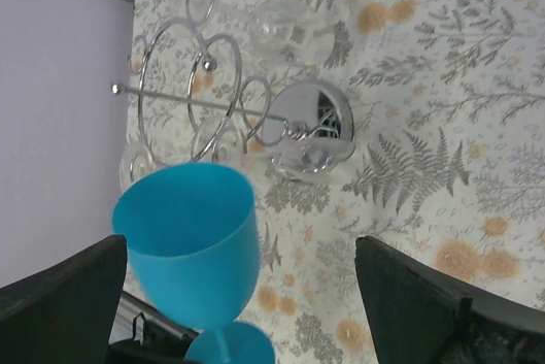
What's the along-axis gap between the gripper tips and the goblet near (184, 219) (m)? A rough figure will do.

0.08 metres

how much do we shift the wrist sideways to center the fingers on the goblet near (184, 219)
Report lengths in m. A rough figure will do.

Left by 0.04 metres

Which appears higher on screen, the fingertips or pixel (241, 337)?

The fingertips

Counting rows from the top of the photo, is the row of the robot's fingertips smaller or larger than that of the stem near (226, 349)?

Smaller

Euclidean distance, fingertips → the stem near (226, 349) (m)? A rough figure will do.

0.20 metres

